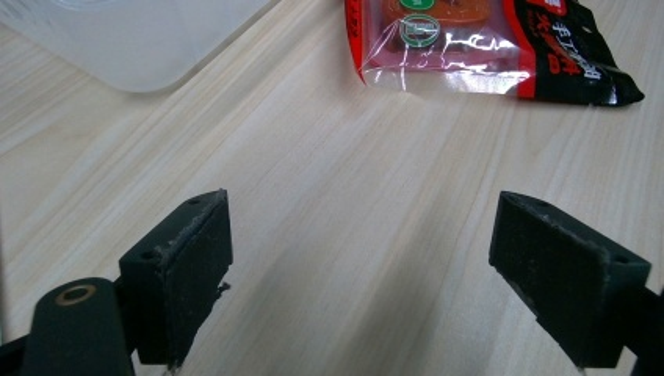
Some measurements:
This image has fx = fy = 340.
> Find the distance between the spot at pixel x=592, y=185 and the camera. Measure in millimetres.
Roughly 146 millimetres.
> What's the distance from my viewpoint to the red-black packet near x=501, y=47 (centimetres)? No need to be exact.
Roughly 16 centimetres.
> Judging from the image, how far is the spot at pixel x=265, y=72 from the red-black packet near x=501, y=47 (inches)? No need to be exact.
Roughly 5 inches.
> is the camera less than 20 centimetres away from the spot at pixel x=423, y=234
Yep.
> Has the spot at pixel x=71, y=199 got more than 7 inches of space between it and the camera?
Nope.
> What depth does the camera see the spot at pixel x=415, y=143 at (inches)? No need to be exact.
Roughly 6 inches.
